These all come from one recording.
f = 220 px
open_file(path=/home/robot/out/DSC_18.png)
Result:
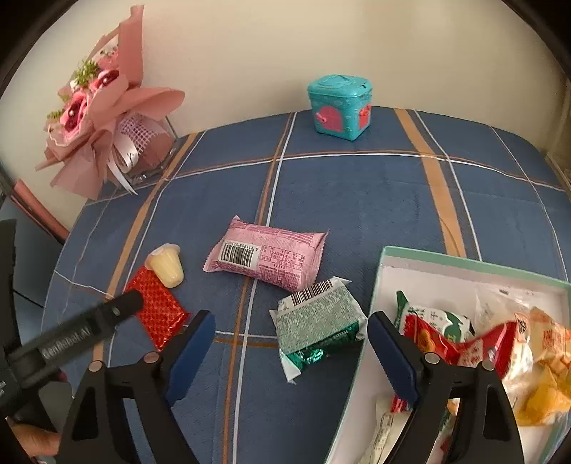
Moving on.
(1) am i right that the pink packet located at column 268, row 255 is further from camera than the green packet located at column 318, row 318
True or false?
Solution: true
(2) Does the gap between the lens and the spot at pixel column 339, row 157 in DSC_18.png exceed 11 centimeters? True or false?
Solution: true
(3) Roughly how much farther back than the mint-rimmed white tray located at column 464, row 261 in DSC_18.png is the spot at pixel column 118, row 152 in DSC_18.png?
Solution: approximately 9.0 centimeters
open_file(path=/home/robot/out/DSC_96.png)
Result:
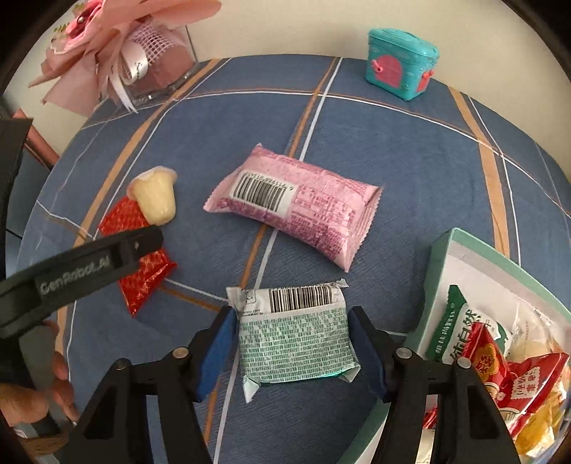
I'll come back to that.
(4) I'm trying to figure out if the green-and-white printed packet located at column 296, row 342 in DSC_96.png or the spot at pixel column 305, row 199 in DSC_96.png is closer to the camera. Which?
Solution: the green-and-white printed packet located at column 296, row 342 in DSC_96.png
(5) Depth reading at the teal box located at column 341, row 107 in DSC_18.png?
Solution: approximately 24.1 centimeters
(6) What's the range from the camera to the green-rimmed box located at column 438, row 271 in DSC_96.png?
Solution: approximately 10.9 centimeters
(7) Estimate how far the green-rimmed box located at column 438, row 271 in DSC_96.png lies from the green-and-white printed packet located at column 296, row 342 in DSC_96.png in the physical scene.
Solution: approximately 9.1 centimeters
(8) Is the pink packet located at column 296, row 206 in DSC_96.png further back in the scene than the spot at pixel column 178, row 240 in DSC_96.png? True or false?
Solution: false
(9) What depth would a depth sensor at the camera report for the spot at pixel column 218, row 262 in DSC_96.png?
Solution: approximately 14.9 centimeters
